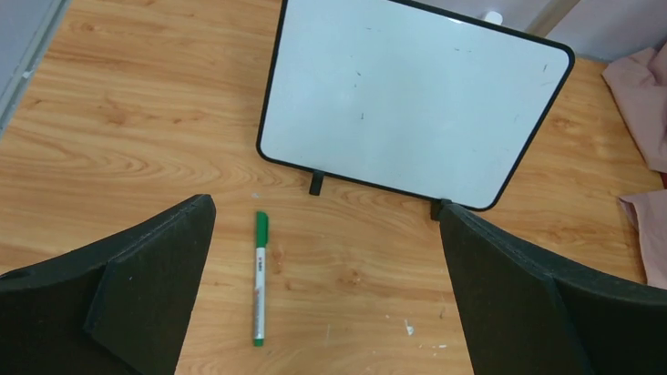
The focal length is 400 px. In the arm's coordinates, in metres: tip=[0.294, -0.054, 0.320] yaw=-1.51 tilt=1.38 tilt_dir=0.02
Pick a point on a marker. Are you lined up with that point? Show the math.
Marker: at (260, 265)
Going straight down, the gripper lands at: (267, 313)
Gap right in the image: about -0.014 m
Gap up in the image: about 0.048 m
Image right, in the arm's axes = (cos(yaw), sin(yaw)) = (cos(-1.51), sin(-1.51)) = (0.061, -0.998)
Image up, in the arm's axes = (-sin(yaw), cos(yaw)) = (0.998, 0.061)
Move = gap right * image right + gap up * image up = -0.014 * (0.061, -0.998) + 0.048 * (0.998, 0.061) = (0.047, 0.017) m
New position = tip + move = (0.294, -0.054) + (0.047, 0.017) = (0.341, -0.037) m
Length of the move = sqrt(0.047^2 + 0.017^2) = 0.050 m
Lined up (within 0.02 m)? 0.050 >= 0.02, so no
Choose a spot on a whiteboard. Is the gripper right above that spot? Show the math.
Whiteboard: at (413, 88)
Going straight down, the gripper lands at: (267, 313)
Gap right in the image: about 0.122 m
Gap up in the image: about 0.211 m
Image right, in the arm's axes = (cos(yaw), sin(yaw)) = (cos(-1.51), sin(-1.51)) = (0.061, -0.998)
Image up, in the arm's axes = (-sin(yaw), cos(yaw)) = (0.998, 0.061)
Move = gap right * image right + gap up * image up = 0.122 * (0.061, -0.998) + 0.211 * (0.998, 0.061) = (0.218, -0.109) m
New position = tip + move = (0.294, -0.054) + (0.218, -0.109) = (0.512, -0.163) m
Length of the move = sqrt(0.218^2 + (-0.109)^2) = 0.244 m
Lined up (within 0.02 m)? 0.244 >= 0.02, so no
